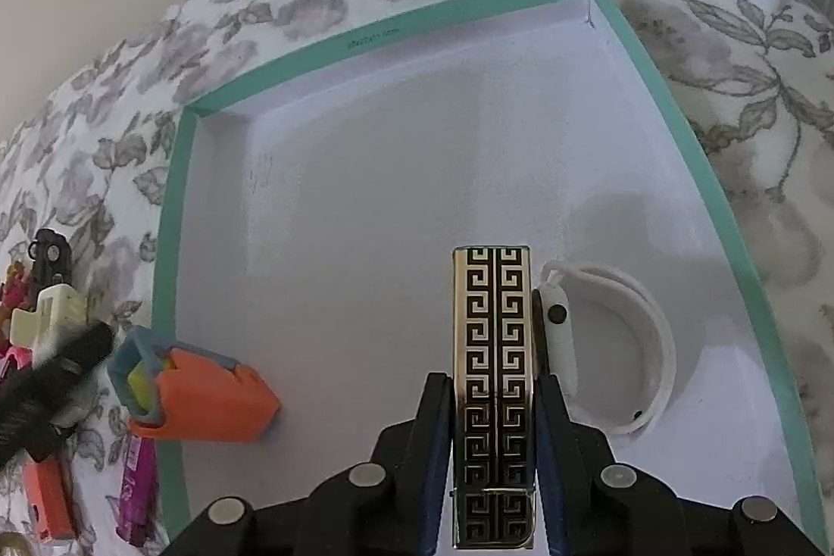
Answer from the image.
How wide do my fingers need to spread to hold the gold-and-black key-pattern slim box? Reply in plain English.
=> 0.8 in, roughly.
